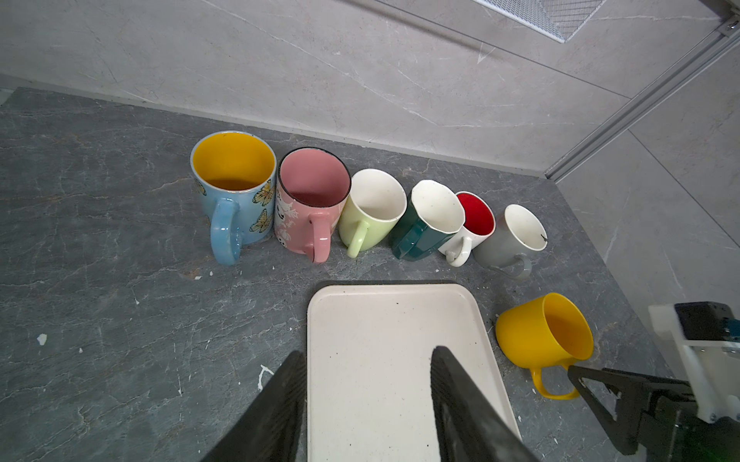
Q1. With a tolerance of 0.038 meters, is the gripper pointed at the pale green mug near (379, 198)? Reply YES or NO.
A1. NO

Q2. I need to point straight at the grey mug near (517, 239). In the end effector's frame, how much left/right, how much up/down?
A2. To line the gripper up with the grey mug near (517, 239) in its own frame, it should move 23.1 centimeters to the right and 11.7 centimeters down.

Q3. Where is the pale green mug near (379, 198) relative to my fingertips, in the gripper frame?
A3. Measured from the fingertips in the tool frame, the pale green mug near (379, 198) lies 1.8 centimeters to the right, 5.8 centimeters down and 29.5 centimeters forward.

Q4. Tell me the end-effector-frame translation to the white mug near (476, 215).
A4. The hand-frame displacement from the fingertips to the white mug near (476, 215) is 19.3 centimeters to the right, 11.2 centimeters down and 34.7 centimeters forward.

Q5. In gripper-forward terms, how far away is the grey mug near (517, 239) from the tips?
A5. Depth-wise, along the approach, the grey mug near (517, 239) lies in front of the fingers by 27.9 centimeters.

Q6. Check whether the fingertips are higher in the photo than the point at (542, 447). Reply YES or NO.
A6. YES.

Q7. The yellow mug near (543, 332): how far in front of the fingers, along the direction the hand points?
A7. Moving straight along its axis, the tool tip reaches the level of the yellow mug near (543, 332) after 17.4 centimeters.

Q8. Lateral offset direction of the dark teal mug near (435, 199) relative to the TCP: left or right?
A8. The dark teal mug near (435, 199) lies to the gripper's right.

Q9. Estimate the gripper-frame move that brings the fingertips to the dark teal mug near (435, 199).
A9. In the end effector's own frame, reaching the dark teal mug near (435, 199) takes a move of 10.2 centimeters to the right, 6.2 centimeters down and 29.6 centimeters forward.

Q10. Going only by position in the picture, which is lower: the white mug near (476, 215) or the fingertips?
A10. The fingertips are lower in the picture.

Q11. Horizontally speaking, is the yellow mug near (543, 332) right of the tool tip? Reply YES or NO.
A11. YES

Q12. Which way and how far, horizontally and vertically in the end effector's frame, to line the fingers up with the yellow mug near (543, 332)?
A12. To center the yellow mug near (543, 332) on the tool axis, the gripper moves 22.8 centimeters to the right and 18.7 centimeters down.

